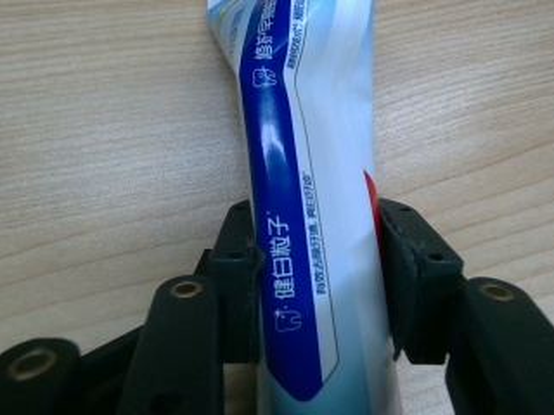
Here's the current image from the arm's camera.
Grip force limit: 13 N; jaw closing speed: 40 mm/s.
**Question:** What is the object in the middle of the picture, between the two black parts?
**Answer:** A toothpaste tube

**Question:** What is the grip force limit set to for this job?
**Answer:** 13 N

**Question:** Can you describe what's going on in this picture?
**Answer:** A black two-jawed gripper is positioned around a blue and white tube printed with Chinese text. The tube lies on a surface with a light wood grain. Part of a red marking shows near the right jaw.

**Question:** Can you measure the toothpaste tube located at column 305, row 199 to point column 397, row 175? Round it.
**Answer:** Approx. 0.05m

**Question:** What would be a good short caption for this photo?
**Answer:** Gripper holding a toothpaste tube

